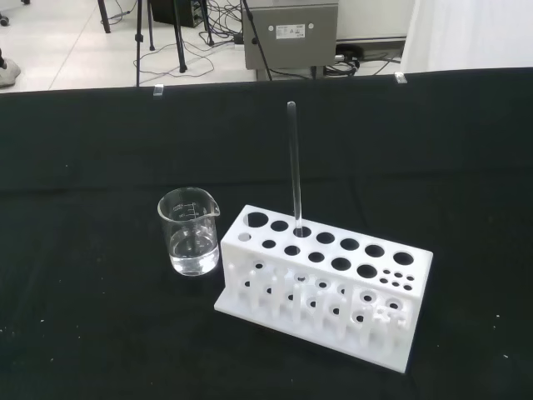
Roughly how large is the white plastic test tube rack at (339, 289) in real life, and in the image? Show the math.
Real size ≈ 22.7 cm
Edge pixels: (223, 262), (418, 312)
Size in pixels = √((418 − 223)² + (312 − 262)²) = 201 px
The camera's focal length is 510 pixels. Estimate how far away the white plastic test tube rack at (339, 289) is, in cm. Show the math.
Depth = focal length × real size / size in pixels = 510 × 22.7 / 201 = 57.6 cm
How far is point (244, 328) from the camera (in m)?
0.60
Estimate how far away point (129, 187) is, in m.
0.81
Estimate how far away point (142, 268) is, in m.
0.68
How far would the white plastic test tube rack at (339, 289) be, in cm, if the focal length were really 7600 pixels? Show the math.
Depth = focal length × real size / size in pixels = 7600 × 22.7 / 201 = 858.3 cm
